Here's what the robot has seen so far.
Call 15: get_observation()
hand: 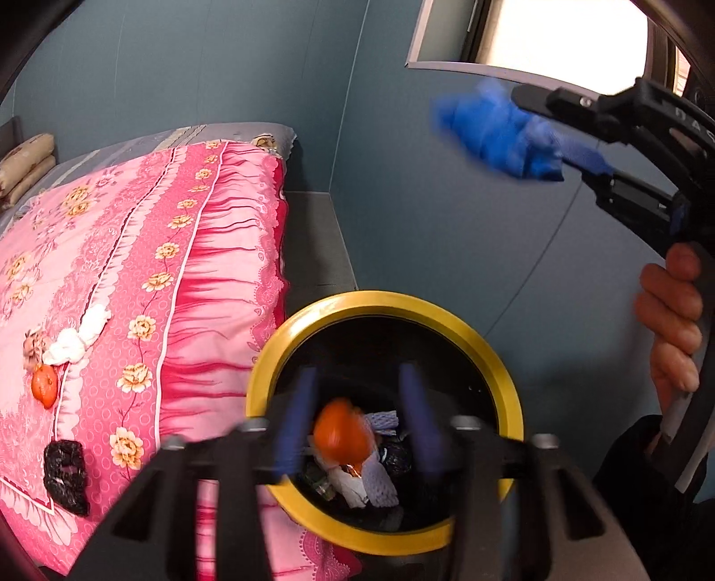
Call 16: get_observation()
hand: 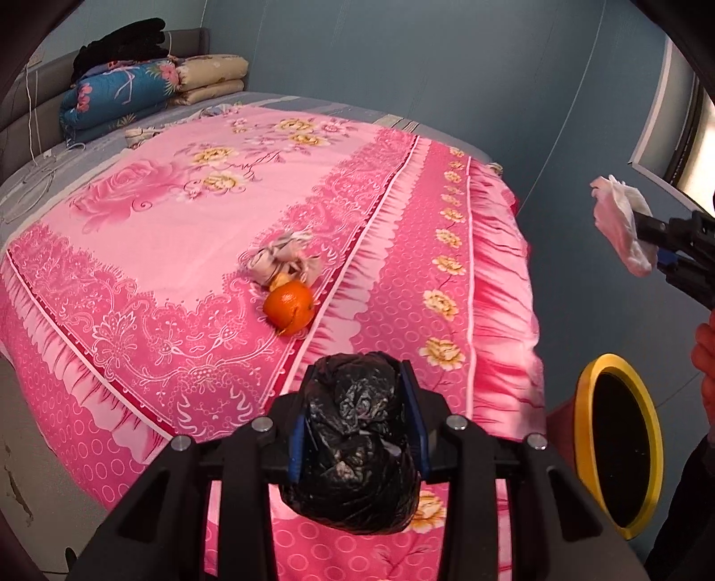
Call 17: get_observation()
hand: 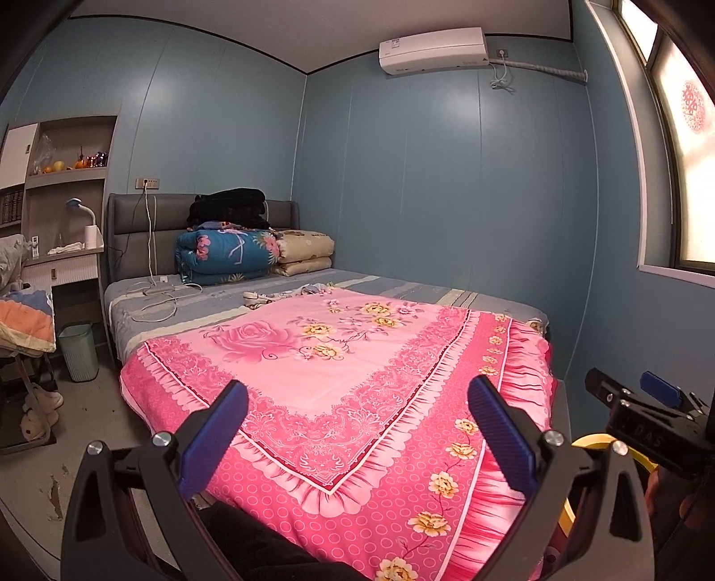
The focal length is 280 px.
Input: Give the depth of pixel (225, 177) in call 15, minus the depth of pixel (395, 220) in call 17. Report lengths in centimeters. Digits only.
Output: -146.3
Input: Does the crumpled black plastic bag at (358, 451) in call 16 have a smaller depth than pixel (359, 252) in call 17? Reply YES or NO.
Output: YES
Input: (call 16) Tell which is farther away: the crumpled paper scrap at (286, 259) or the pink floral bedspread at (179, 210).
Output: pink floral bedspread
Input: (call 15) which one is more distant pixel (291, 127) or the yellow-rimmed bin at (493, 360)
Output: pixel (291, 127)
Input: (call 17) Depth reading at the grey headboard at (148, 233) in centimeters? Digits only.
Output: 145.7
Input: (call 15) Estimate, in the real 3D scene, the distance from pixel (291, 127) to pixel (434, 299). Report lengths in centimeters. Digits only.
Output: 133.8
